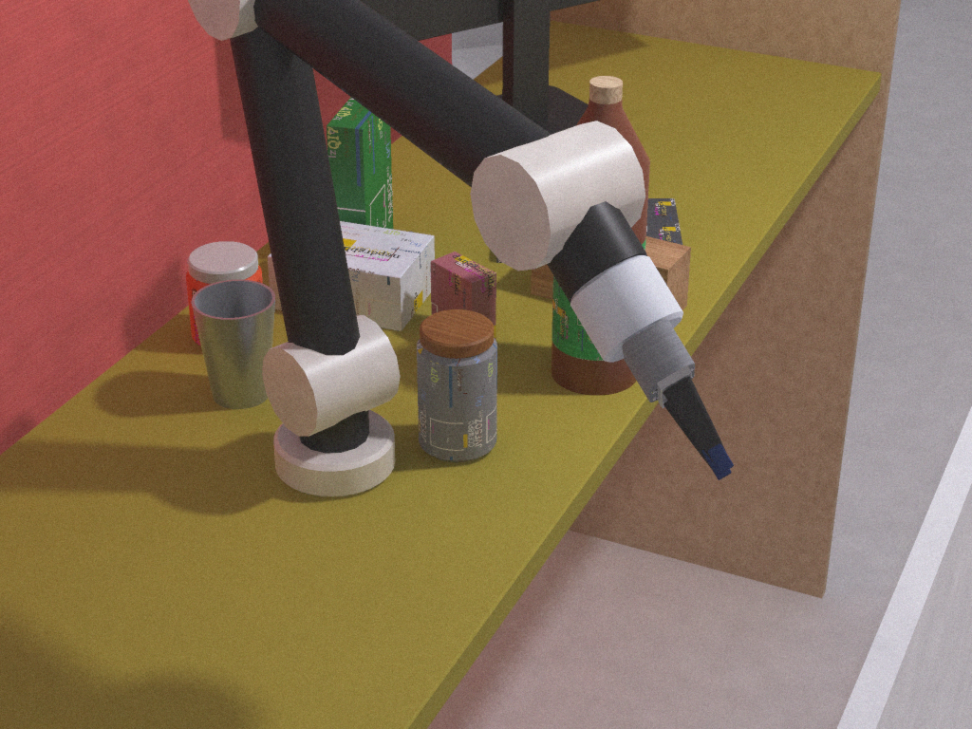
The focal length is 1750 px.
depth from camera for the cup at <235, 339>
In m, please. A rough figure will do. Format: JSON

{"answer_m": 1.7}

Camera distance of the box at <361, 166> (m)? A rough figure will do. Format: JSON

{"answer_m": 1.9}

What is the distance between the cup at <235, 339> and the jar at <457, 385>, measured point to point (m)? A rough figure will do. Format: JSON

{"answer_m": 0.2}

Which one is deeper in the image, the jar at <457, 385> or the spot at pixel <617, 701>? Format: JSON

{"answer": "spot at pixel <617, 701>"}

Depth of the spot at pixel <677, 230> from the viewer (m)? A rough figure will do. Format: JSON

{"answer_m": 2.0}

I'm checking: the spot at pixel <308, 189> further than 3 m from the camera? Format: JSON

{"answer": false}

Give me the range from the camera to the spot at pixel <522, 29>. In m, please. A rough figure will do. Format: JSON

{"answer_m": 2.2}

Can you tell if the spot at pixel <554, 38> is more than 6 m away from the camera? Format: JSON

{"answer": false}

